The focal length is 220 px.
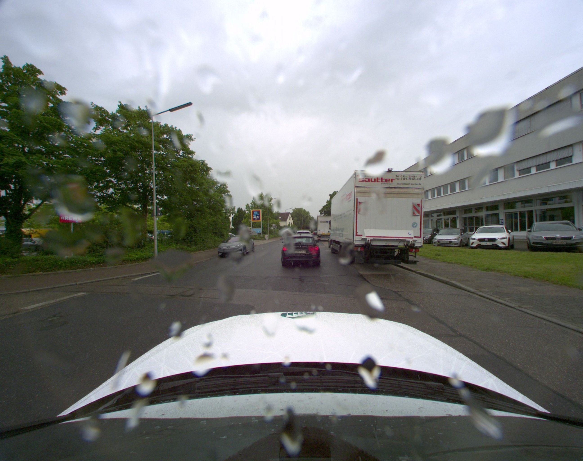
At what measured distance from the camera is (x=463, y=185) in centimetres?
2806

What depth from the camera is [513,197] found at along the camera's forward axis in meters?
19.0

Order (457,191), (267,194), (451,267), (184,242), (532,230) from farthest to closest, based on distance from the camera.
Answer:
(267,194), (457,191), (184,242), (532,230), (451,267)

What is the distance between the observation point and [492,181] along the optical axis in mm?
23686

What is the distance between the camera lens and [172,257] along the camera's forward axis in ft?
46.6

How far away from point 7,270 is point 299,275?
11534 millimetres

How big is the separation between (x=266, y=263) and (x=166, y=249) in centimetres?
752

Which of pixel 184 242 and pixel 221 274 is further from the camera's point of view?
pixel 184 242

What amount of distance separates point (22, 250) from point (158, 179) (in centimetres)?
675

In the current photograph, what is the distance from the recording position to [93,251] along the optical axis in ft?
35.5

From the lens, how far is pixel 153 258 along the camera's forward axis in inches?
498

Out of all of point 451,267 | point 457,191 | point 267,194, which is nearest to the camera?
point 451,267

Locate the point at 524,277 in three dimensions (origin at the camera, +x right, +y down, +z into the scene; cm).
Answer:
(671, 140, 638)

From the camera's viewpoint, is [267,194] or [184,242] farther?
[267,194]

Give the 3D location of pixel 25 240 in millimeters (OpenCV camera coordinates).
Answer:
(-14067, 574, 11363)

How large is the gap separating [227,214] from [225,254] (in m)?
13.9

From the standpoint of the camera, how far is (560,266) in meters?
6.98

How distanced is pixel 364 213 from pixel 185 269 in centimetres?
808

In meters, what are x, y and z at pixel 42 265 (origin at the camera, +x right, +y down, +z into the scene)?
(-10.47, 1.49, 9.02)

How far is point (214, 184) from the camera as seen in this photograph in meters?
23.8

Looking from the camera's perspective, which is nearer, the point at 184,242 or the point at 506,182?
the point at 184,242

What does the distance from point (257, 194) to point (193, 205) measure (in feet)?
121

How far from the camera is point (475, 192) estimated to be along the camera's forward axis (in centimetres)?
2520
